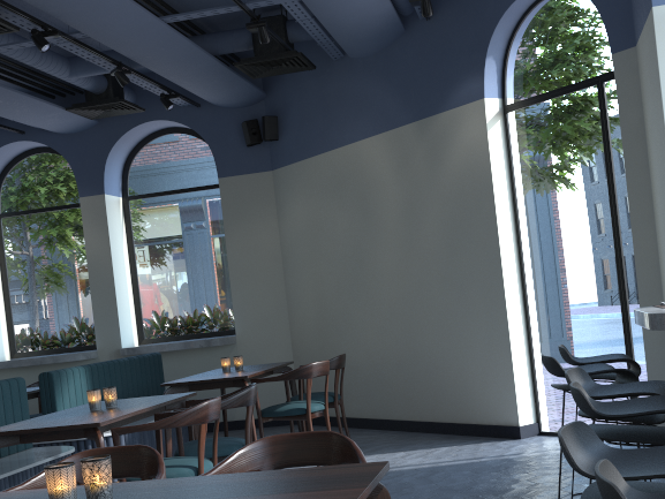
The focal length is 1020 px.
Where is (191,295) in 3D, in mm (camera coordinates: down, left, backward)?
(520, 1576, -11466)

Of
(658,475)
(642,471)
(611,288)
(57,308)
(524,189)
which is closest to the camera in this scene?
(658,475)

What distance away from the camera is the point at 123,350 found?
35.5 feet

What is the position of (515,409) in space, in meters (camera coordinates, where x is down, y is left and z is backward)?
(1.26, -1.44, -7.95)

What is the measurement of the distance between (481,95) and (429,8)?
32.4 inches

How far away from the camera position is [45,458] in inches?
251

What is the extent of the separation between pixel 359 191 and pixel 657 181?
360 cm

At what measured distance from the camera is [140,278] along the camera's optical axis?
11.6 meters

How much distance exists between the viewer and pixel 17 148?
11.7 metres

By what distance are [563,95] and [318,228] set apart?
3.25 metres

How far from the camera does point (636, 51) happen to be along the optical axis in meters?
6.81

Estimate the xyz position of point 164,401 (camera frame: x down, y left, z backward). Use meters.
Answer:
(0.89, 0.98, -5.92)

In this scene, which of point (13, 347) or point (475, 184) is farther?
point (13, 347)

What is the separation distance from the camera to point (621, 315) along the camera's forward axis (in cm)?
726

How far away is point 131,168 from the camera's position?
11.7 metres

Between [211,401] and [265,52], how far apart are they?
468 centimetres

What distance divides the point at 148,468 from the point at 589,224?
4.81 metres

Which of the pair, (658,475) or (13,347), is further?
(13,347)

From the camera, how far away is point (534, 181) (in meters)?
7.95

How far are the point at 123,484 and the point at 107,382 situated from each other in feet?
18.4

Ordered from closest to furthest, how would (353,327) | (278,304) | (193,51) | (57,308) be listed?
(193,51)
(353,327)
(278,304)
(57,308)

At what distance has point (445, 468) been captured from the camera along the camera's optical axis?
6.96 m

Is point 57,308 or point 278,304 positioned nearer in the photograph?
point 278,304
